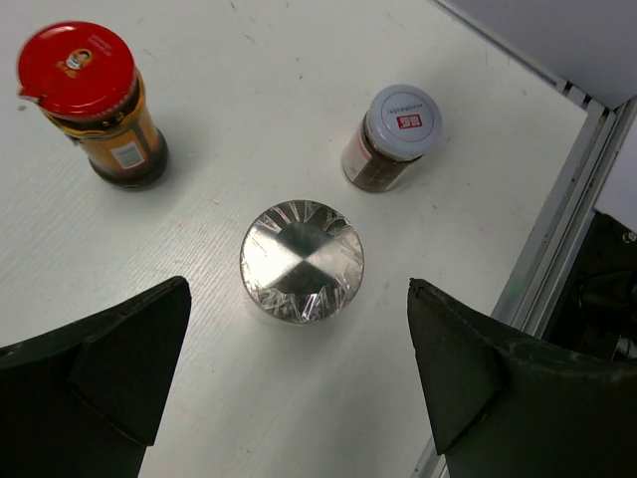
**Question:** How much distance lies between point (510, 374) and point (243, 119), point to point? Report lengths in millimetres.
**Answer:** About 367 mm

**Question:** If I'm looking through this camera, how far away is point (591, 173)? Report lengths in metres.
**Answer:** About 0.46 m

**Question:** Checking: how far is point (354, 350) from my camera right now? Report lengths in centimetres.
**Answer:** About 36 cm

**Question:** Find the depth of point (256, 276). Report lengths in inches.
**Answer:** About 8 in

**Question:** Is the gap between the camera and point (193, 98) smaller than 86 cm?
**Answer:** Yes

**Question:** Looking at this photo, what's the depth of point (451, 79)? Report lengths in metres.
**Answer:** About 0.45 m

